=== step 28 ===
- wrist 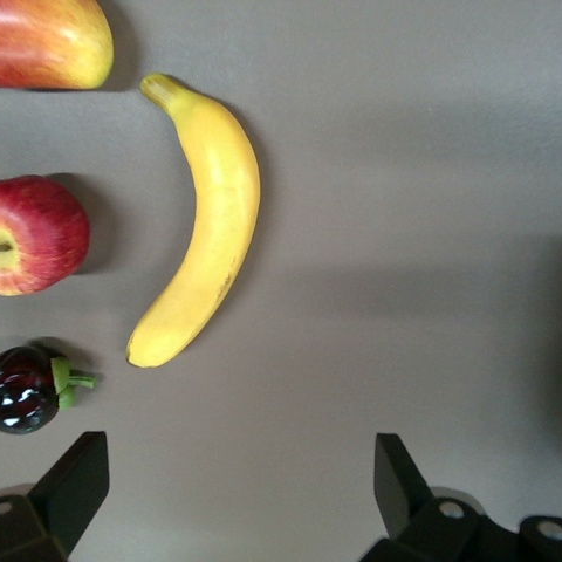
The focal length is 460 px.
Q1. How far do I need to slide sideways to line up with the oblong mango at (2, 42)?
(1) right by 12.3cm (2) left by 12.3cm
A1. 2

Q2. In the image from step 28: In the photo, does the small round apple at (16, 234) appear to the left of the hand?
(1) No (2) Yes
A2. 2

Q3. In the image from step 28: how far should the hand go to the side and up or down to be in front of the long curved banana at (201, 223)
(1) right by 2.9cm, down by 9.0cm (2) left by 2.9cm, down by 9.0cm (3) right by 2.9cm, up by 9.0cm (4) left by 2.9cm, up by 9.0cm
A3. 4

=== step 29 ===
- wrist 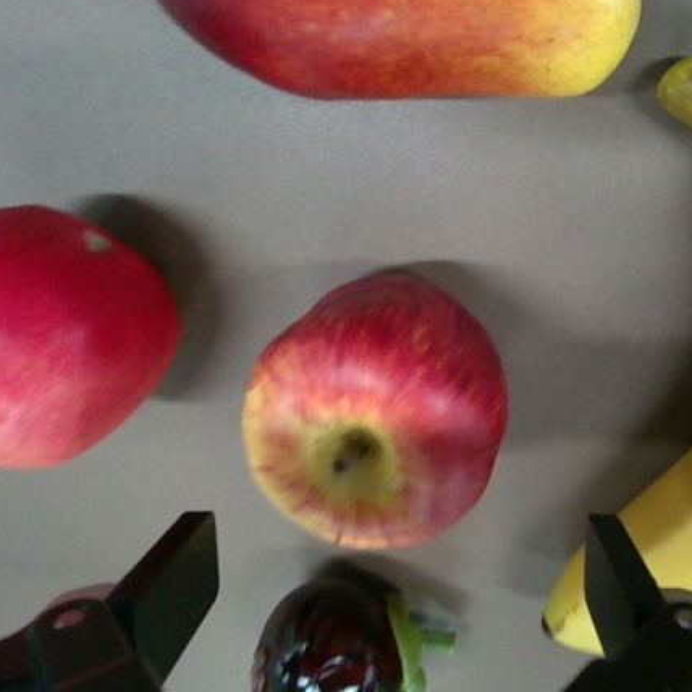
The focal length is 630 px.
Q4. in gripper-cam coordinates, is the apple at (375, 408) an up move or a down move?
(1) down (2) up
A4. 2

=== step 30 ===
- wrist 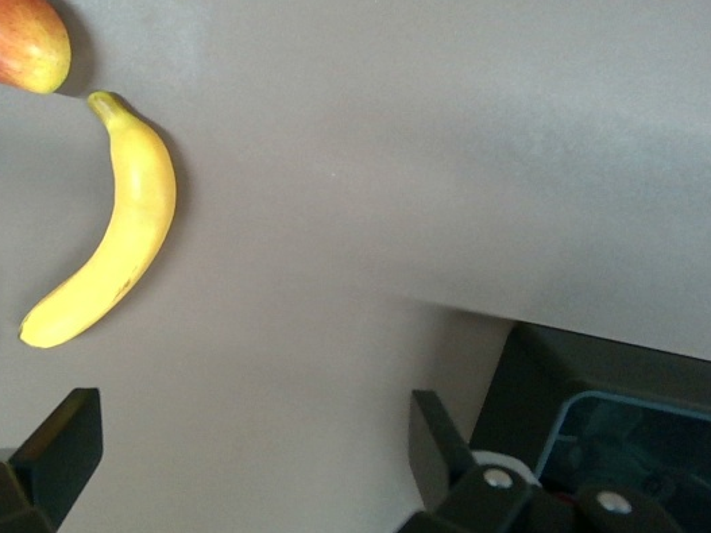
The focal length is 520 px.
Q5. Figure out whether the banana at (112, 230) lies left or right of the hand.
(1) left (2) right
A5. 1

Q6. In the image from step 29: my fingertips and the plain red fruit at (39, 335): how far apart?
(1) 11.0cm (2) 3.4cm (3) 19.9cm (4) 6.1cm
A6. 1

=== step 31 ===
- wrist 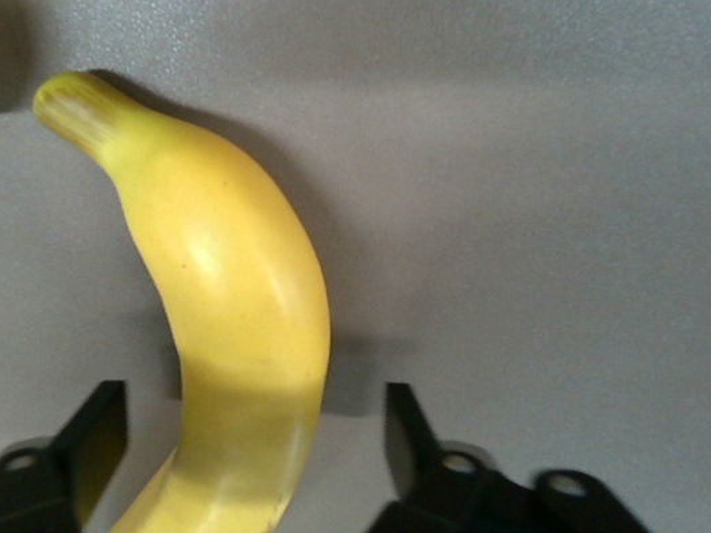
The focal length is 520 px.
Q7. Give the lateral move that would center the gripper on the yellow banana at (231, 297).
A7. Left by 0.2cm.

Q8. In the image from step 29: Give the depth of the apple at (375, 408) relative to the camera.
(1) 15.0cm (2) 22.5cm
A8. 1

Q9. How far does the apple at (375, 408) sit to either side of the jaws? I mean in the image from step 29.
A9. Left by 0.5cm.

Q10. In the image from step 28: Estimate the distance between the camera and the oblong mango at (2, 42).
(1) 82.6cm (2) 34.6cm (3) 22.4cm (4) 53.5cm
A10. 3

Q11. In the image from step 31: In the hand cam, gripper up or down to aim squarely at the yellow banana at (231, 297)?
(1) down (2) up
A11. 2

